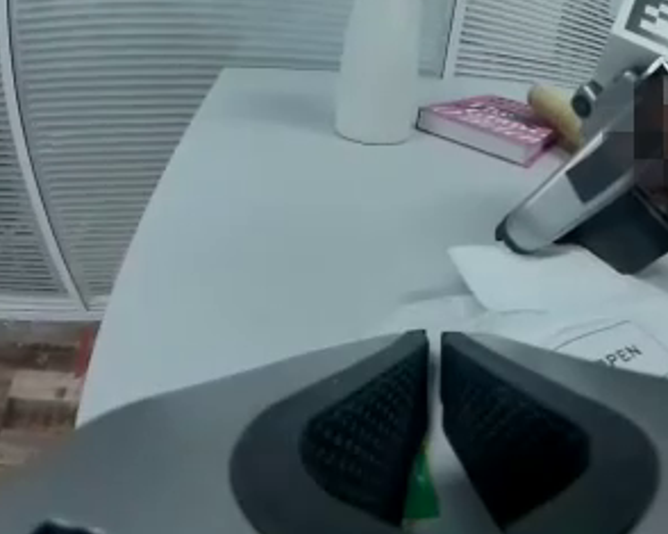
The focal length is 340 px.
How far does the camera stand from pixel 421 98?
562 millimetres

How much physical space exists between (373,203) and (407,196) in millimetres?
33

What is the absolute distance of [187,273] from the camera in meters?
0.207

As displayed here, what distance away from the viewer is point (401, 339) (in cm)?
11.2

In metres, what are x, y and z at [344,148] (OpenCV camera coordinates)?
(0.007, -0.125, 0.356)

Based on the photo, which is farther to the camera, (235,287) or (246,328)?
(235,287)

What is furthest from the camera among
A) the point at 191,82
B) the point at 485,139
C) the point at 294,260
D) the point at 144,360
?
the point at 191,82

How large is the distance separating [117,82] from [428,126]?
28.59 inches

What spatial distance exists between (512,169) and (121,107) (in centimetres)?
84.7

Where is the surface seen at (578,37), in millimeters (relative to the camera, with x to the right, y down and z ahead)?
(770, -719, 744)

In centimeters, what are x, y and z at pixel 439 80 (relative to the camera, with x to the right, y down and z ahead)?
(24.6, -45.5, 72.9)

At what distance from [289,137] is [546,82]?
964mm

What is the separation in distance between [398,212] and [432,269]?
6.8 cm

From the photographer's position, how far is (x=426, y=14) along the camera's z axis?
66.9cm

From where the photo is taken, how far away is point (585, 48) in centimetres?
77.5

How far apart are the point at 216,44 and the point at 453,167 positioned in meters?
0.645

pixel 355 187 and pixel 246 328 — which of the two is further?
pixel 355 187

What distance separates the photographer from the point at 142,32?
62.8 cm

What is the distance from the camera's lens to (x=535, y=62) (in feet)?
2.592

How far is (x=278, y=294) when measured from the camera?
19.8cm

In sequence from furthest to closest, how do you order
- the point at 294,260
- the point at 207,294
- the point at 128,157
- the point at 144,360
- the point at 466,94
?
1. the point at 128,157
2. the point at 466,94
3. the point at 294,260
4. the point at 207,294
5. the point at 144,360

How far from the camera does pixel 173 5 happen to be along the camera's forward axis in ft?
1.969
